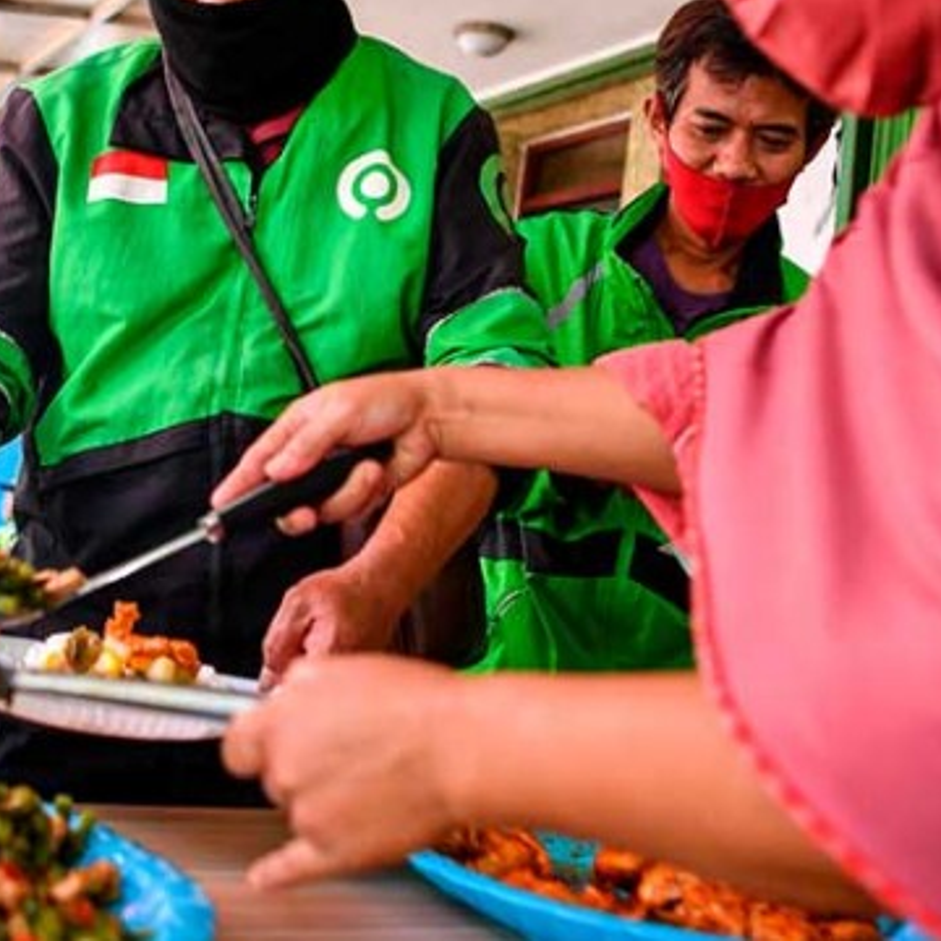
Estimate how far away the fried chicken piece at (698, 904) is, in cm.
140.8
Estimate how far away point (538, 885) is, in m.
1.391
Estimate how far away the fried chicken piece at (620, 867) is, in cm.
151.4
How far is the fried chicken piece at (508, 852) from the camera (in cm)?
147.5
